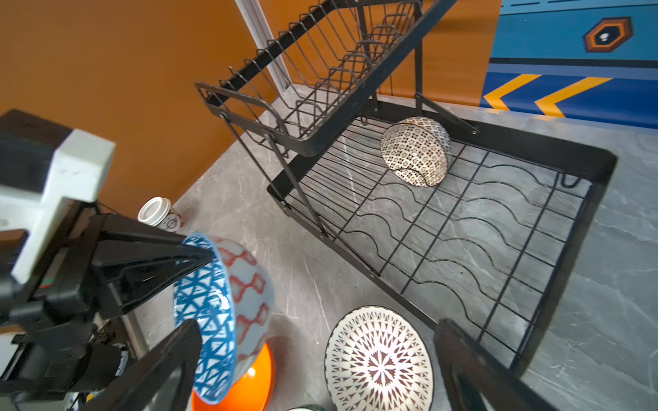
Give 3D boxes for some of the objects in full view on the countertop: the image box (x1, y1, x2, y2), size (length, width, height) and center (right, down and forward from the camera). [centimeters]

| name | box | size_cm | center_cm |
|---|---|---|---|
| white patterned plate | [380, 123, 449, 187] | [11.3, 2.7, 10.9] | [13.8, -7.0, 38.3] |

